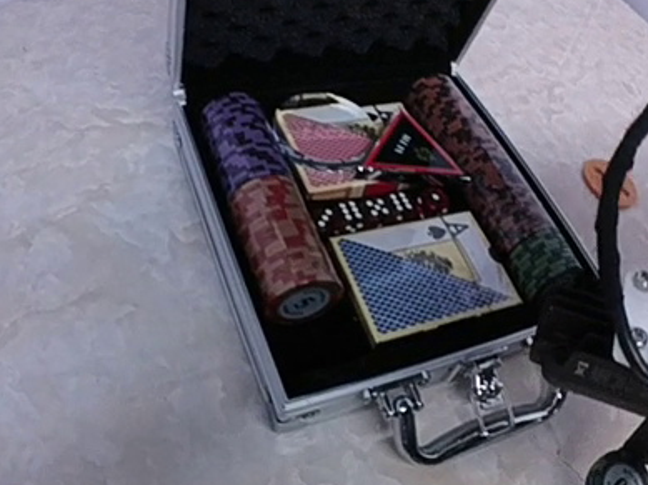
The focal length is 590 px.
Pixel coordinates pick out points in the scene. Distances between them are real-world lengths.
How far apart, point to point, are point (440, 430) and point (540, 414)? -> Approximately 56 mm
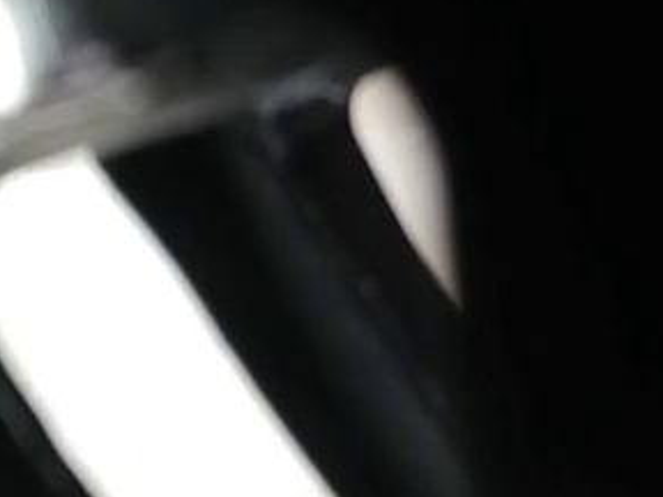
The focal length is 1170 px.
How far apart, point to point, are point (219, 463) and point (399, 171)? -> Approximately 49 mm
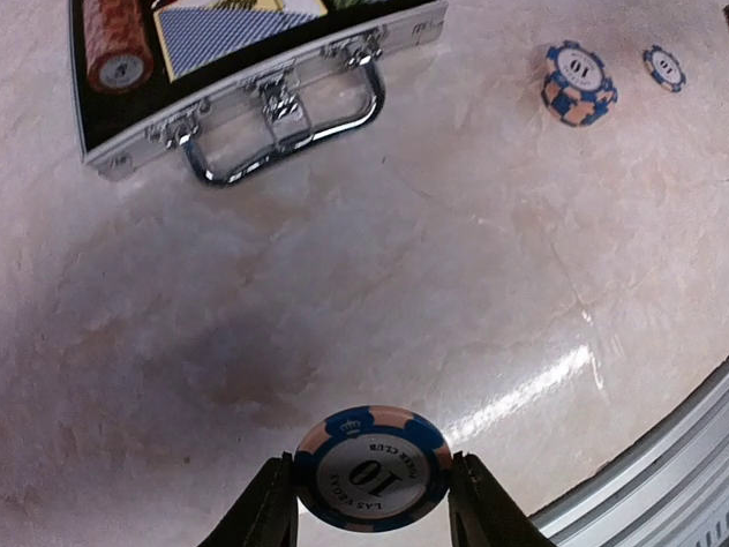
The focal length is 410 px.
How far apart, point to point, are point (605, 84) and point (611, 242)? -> Approximately 88 mm
